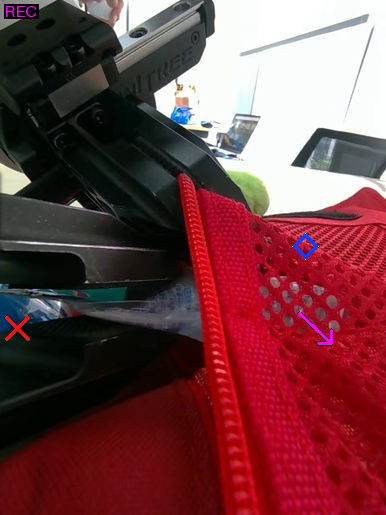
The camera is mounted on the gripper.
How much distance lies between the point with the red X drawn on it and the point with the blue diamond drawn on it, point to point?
The distance of the point with the red X drawn on it from the point with the blue diamond drawn on it is about 2.6 in.
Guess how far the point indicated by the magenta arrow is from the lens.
The point indicated by the magenta arrow is at a depth of 2.7 in.
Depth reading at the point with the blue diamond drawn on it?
The z-distance from the camera to the point with the blue diamond drawn on it is 2.9 in.
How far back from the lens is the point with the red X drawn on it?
The depth at the point with the red X drawn on it is 2.6 in.
